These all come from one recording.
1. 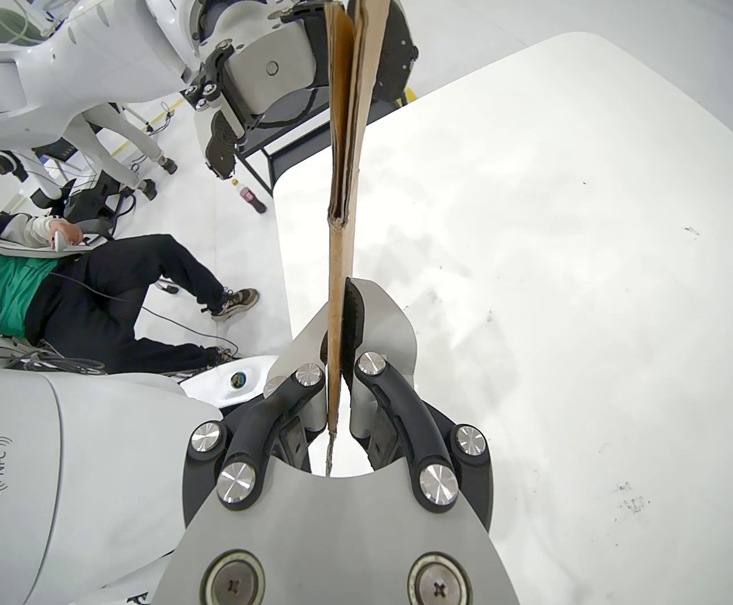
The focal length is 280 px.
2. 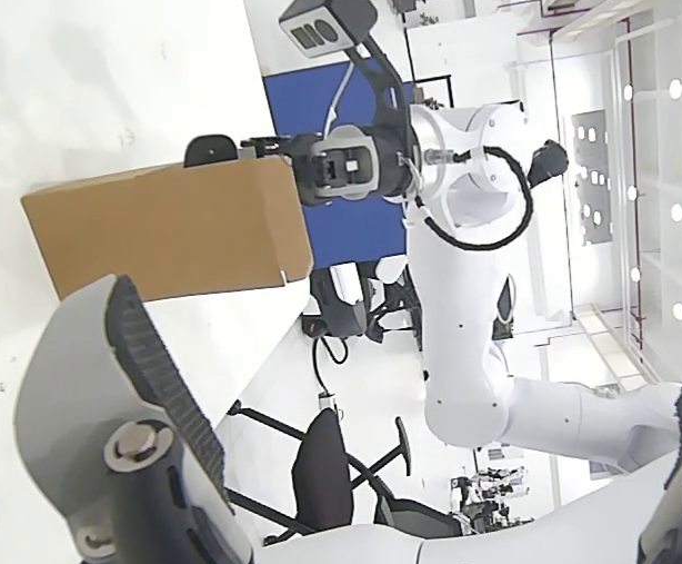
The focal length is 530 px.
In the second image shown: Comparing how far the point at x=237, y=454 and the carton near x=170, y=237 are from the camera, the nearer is the carton near x=170, y=237.
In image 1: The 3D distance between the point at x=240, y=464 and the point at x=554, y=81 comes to 570 millimeters.
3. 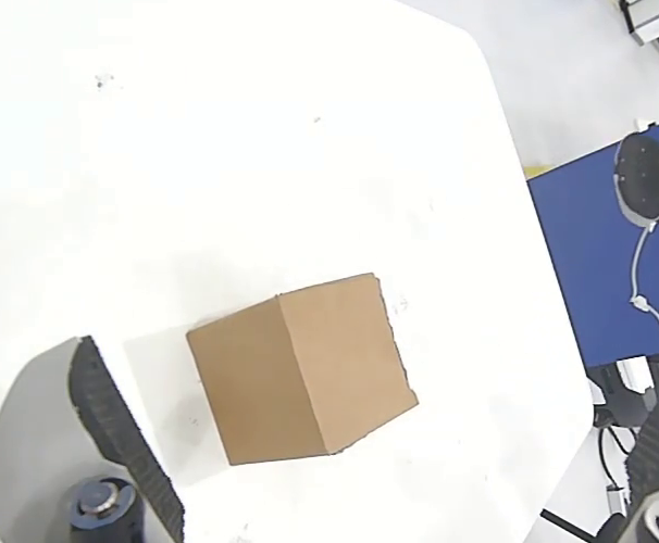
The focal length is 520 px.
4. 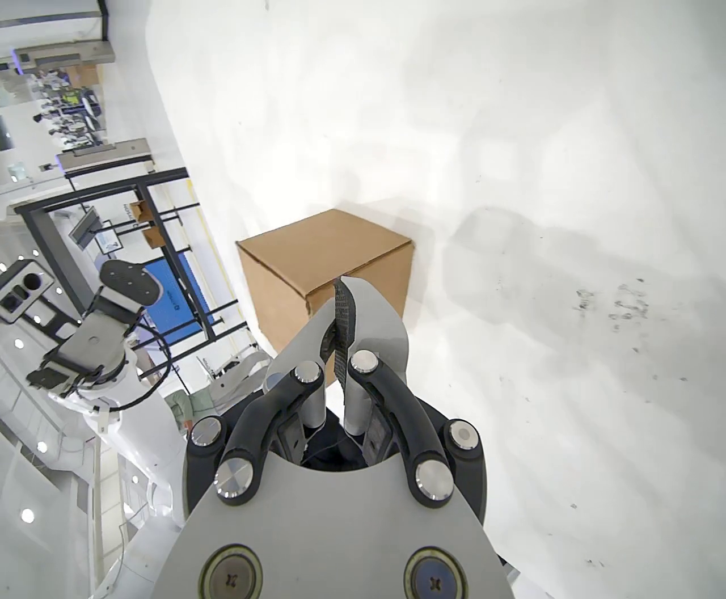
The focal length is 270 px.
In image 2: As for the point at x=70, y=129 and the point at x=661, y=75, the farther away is the point at x=661, y=75.
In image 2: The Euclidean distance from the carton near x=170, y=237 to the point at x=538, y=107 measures 7057 millimeters.
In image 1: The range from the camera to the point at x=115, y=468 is 235 millimeters.
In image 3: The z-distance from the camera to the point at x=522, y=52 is 3500 millimeters.
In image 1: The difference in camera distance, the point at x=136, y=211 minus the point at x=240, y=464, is 2179 millimeters.
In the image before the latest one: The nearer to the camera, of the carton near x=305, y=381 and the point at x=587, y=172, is the carton near x=305, y=381.
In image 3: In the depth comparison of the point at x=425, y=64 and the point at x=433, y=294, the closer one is the point at x=433, y=294.
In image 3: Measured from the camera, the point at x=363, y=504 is 353 millimeters away.
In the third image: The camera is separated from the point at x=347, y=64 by 506 millimeters.
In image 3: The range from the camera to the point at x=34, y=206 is 267 millimeters.
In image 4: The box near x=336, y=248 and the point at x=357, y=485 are 125 millimeters apart.
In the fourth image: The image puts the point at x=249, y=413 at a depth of 73 millimeters.
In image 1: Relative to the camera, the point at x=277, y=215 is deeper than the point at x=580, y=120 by 151 millimeters.
